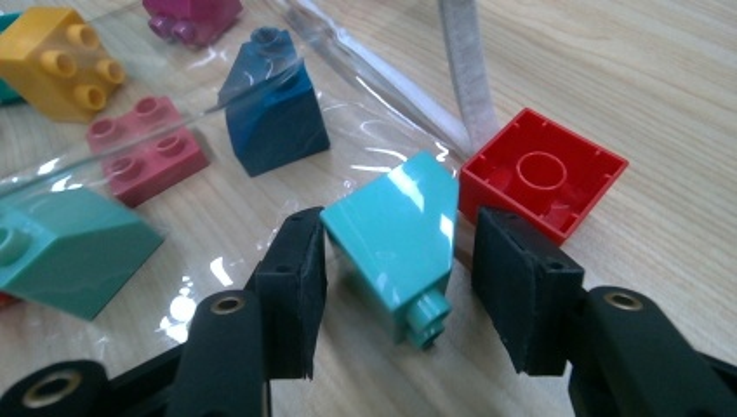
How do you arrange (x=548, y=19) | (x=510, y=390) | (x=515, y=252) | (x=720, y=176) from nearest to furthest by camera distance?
(x=515, y=252) < (x=510, y=390) < (x=720, y=176) < (x=548, y=19)

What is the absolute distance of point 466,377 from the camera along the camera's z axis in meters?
0.095

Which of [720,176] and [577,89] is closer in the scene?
[720,176]

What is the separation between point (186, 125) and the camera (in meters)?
0.151

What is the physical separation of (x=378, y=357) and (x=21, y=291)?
90 millimetres

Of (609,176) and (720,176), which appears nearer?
(609,176)

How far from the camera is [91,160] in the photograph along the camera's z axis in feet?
0.476

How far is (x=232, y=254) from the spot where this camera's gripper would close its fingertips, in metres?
0.053

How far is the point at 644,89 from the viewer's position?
0.141m

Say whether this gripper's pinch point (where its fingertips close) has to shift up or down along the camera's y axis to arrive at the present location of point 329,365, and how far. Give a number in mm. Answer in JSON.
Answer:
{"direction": "down", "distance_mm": 35}

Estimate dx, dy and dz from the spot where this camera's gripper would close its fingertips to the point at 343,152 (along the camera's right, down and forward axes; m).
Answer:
(-0.018, -0.027, 0.025)

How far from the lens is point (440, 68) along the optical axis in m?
0.157

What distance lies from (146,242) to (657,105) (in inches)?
7.16

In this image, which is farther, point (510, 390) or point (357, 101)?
point (357, 101)

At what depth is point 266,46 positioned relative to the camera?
120mm

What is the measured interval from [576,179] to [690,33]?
0.392ft

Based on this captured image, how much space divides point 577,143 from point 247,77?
9.5 cm

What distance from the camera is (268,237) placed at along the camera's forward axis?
12.1cm

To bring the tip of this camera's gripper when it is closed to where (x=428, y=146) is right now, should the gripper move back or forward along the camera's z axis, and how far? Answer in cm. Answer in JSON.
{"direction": "forward", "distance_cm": 2.3}

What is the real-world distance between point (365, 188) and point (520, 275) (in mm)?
35

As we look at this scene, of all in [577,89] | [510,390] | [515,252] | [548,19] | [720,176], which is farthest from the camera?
[548,19]

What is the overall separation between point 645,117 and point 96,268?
0.184 metres

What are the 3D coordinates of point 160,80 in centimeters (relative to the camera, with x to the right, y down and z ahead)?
(-9.3, -5.7, 16.8)

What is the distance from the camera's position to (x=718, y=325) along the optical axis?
0.317 ft

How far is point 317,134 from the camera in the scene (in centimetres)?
13.0

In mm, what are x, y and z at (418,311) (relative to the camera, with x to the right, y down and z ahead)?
(9, 19, 69)

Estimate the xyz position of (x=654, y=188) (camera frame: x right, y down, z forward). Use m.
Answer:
(0.091, -0.006, 0.119)
